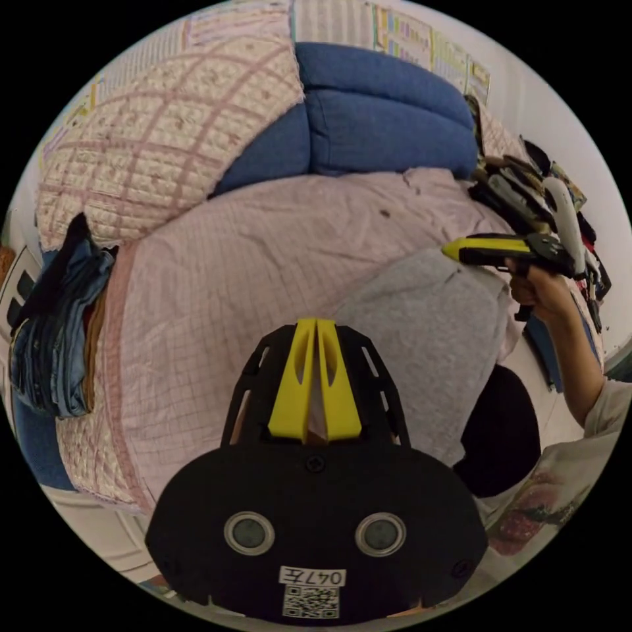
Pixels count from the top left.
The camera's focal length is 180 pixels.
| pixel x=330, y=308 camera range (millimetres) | 345 |
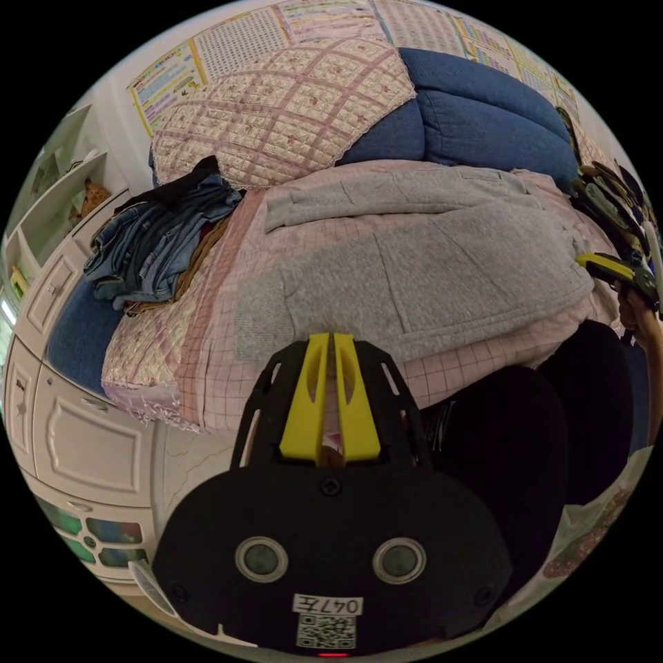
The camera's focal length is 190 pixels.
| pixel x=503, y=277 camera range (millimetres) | 248 |
